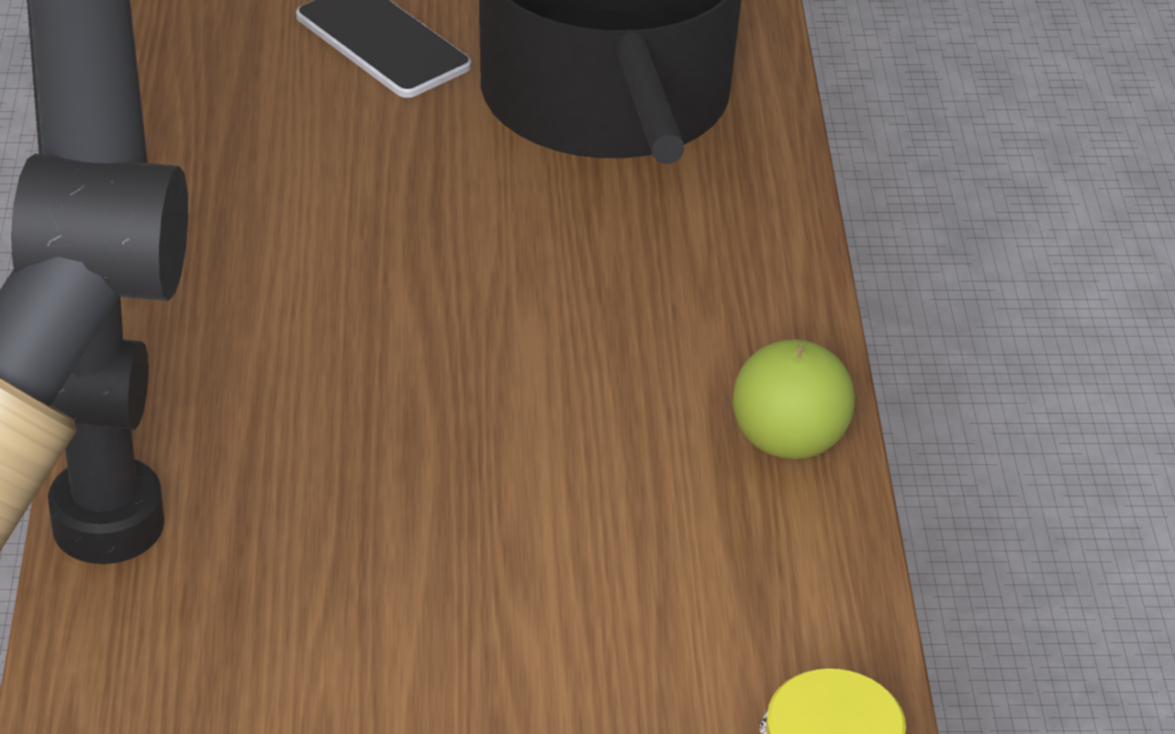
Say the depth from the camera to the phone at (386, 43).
Around 6.6 ft.
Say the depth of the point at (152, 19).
Around 6.7 ft.
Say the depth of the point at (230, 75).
Around 6.5 ft.
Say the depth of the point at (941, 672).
Around 8.0 ft.
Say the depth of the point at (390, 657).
Around 5.1 ft.
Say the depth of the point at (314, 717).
Around 4.9 ft.
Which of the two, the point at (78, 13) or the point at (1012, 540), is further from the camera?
The point at (1012, 540).
